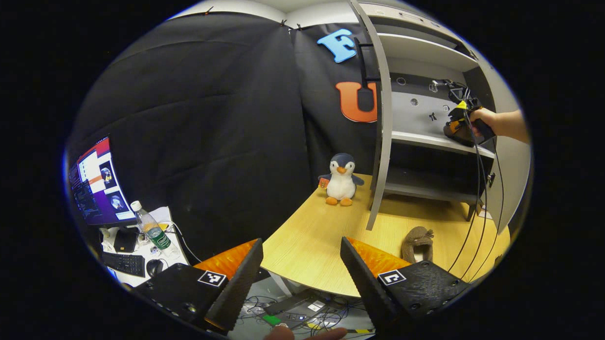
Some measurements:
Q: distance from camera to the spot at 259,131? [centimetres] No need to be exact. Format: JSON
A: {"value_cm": 70}
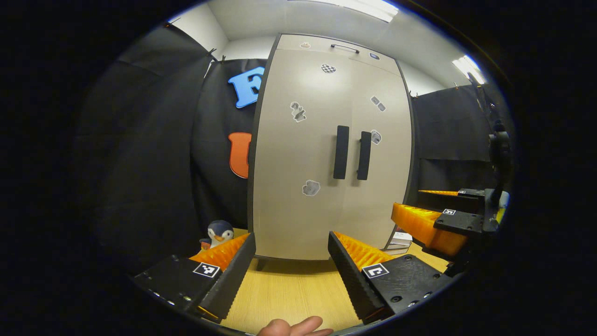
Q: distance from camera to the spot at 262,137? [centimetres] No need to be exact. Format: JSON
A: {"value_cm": 34}
